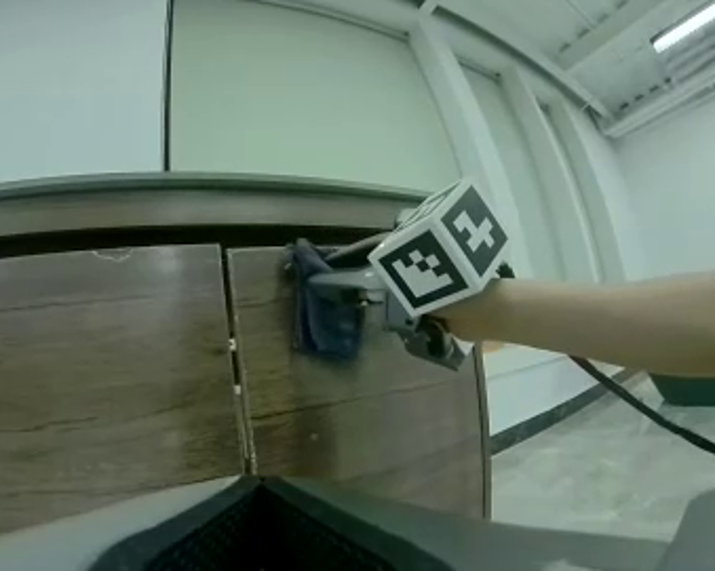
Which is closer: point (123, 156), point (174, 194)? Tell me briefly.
That would be point (174, 194).
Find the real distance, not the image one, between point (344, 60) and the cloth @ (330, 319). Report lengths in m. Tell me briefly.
~1.790 m
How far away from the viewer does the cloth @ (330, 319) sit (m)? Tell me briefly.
About 0.363 m.
